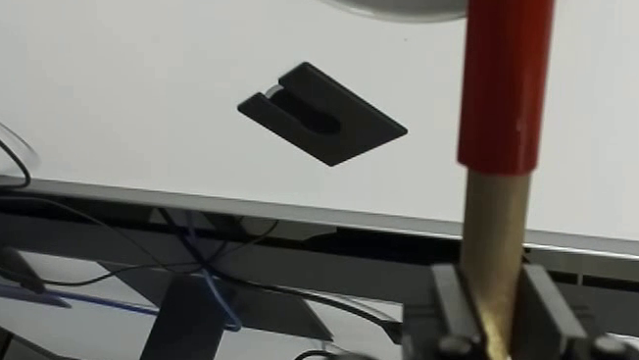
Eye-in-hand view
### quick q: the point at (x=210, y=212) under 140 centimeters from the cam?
Yep.

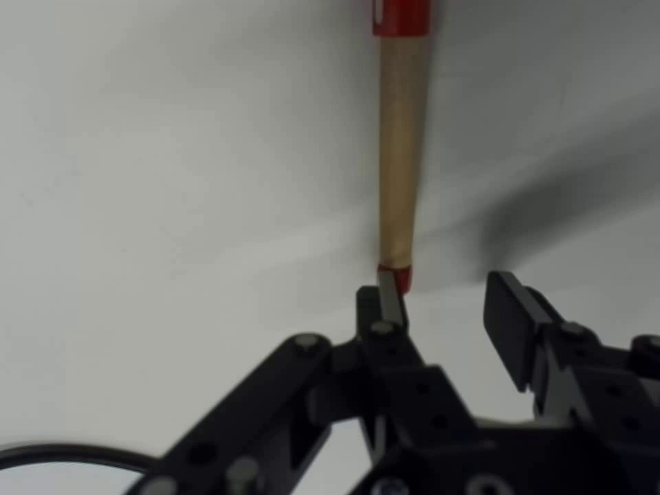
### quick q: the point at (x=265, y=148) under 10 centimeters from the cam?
Nope.

